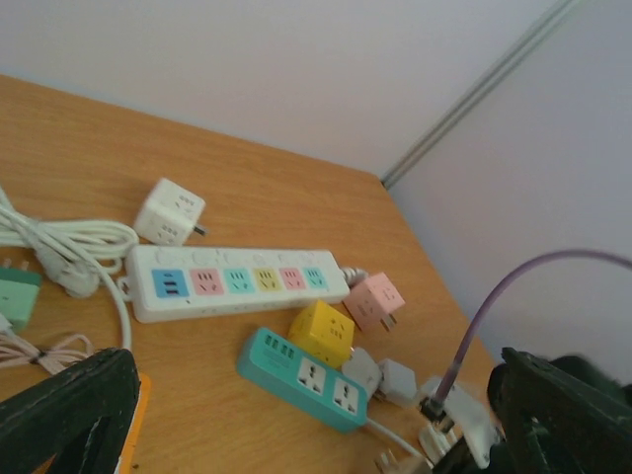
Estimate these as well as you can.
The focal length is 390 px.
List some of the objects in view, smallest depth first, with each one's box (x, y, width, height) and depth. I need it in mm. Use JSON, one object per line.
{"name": "green plug adapter", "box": [0, 268, 42, 65], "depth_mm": 313}
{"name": "white coiled power cord", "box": [0, 187, 138, 163], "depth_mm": 366}
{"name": "white power strip", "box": [118, 245, 232, 78], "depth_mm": 392}
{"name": "teal power strip", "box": [237, 328, 130, 105], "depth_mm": 411}
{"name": "white power plug", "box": [133, 178, 73, 68], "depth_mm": 421}
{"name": "white power plug", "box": [342, 348, 40, 50], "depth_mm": 504}

